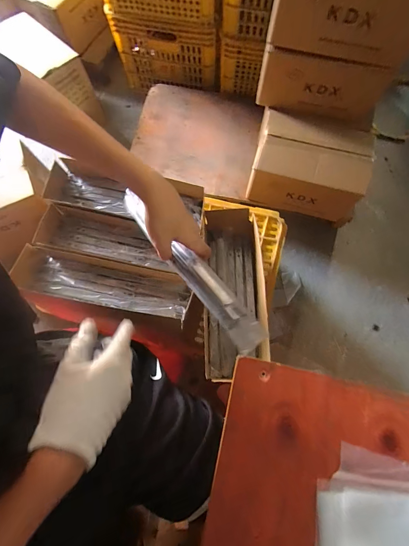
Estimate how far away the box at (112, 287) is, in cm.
50.8
